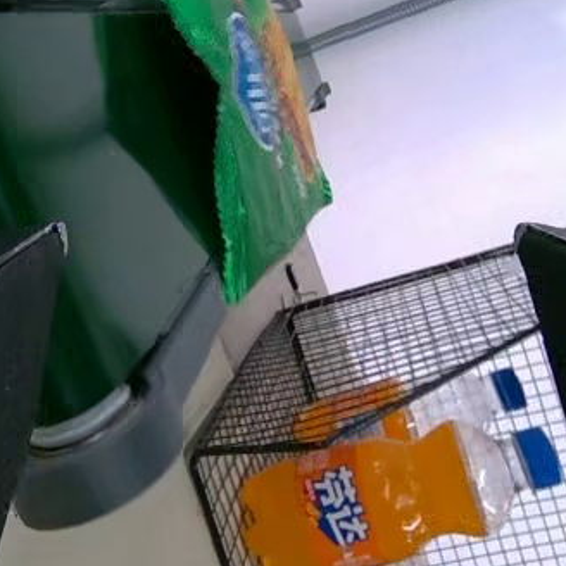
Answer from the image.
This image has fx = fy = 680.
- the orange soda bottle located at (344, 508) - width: 0.05 meters
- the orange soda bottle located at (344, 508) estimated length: 0.16 meters
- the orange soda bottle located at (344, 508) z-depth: 0.34 meters
